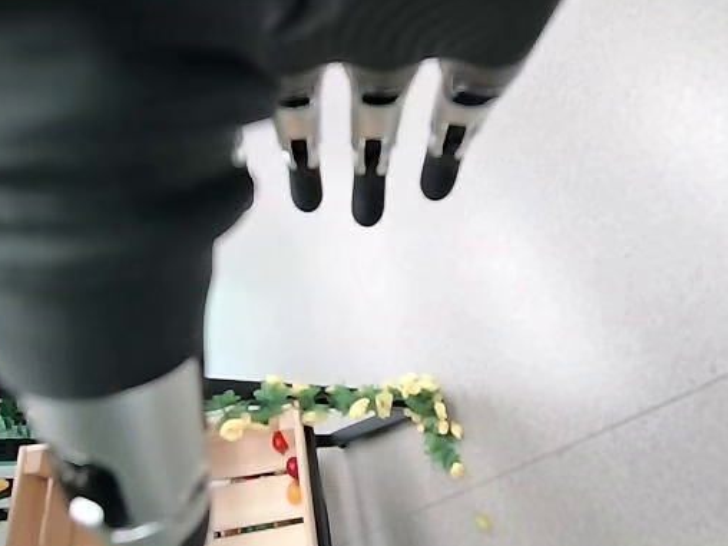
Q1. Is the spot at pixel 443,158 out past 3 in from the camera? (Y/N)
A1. Y

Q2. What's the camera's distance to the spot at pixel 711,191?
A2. About 23.7 in

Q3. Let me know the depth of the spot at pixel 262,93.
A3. About 2.6 in

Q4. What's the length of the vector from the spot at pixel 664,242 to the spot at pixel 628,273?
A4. About 2.0 in

